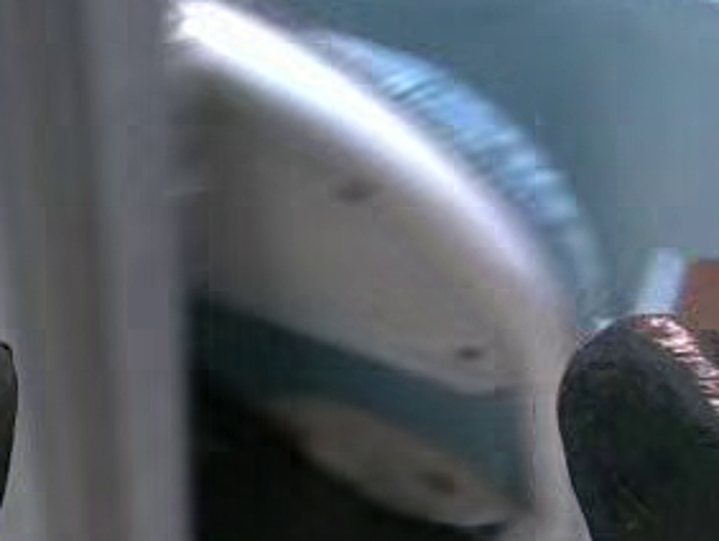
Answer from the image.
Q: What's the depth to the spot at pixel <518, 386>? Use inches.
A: 13.1 inches
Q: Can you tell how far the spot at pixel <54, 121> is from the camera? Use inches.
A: 7.0 inches
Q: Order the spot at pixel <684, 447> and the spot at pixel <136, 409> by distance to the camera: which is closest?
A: The spot at pixel <684, 447>
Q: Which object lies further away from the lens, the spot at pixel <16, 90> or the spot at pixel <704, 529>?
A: The spot at pixel <16, 90>
